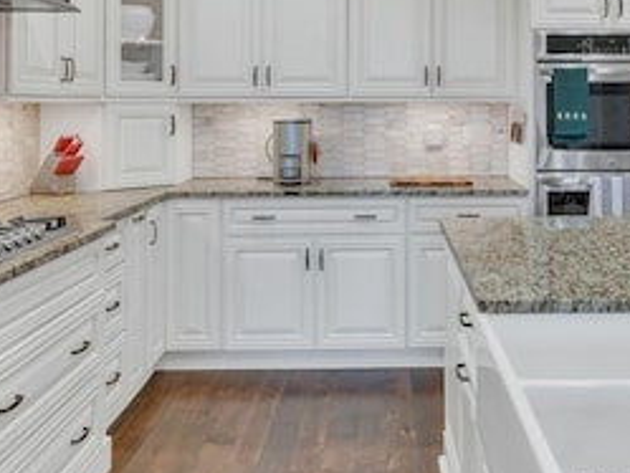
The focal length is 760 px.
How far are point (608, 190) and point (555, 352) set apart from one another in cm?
235

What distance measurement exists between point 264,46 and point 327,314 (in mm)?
1442

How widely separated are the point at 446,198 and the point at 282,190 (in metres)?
0.83

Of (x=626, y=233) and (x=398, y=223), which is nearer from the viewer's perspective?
(x=626, y=233)

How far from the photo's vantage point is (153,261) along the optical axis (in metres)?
3.78

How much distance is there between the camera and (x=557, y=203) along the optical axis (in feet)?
12.4

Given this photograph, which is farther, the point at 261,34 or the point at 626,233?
the point at 261,34

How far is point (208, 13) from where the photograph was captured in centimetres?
404

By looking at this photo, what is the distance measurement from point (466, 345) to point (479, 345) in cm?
34

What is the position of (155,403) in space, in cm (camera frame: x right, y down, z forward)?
(-70, 74, 373)

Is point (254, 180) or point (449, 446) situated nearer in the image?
point (449, 446)

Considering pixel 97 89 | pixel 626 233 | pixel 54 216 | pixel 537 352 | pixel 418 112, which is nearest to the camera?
pixel 537 352

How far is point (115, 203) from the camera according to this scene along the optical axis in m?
3.40

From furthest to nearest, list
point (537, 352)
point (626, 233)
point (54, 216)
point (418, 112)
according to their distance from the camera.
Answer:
1. point (418, 112)
2. point (54, 216)
3. point (626, 233)
4. point (537, 352)

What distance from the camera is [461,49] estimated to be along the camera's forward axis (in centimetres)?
396

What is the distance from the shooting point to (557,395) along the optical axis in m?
1.31

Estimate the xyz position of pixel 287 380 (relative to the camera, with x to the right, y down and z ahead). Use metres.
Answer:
(-0.11, 0.69, 3.93)

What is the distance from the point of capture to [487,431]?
60.9 inches

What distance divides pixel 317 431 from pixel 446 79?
1.89 m

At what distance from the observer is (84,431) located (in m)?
2.83

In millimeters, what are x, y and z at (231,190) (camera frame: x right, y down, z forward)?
(-403, -245, 3919)

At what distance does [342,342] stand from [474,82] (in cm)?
152

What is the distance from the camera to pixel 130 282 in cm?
348
